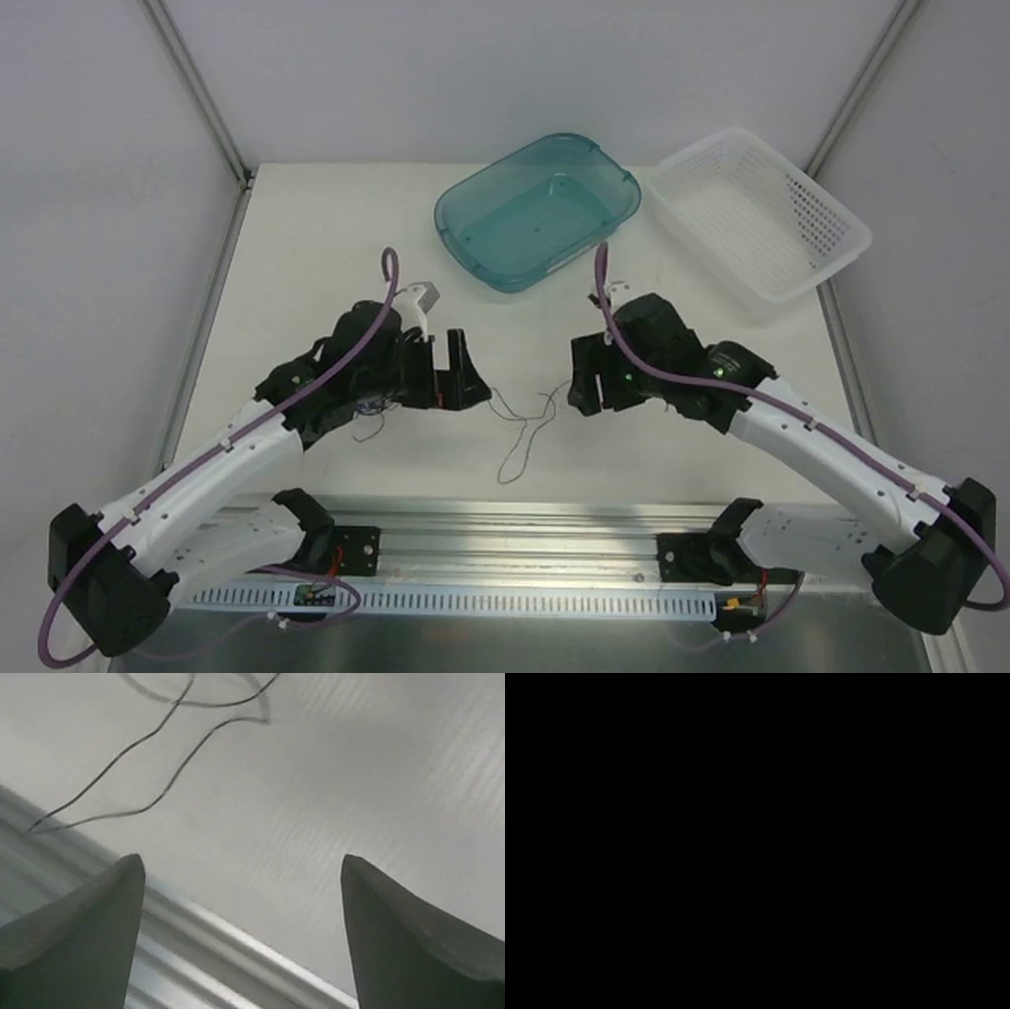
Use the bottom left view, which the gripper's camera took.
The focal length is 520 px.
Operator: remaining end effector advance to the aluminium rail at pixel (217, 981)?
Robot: 0.047 m.
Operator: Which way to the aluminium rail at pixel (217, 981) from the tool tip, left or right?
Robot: Left.
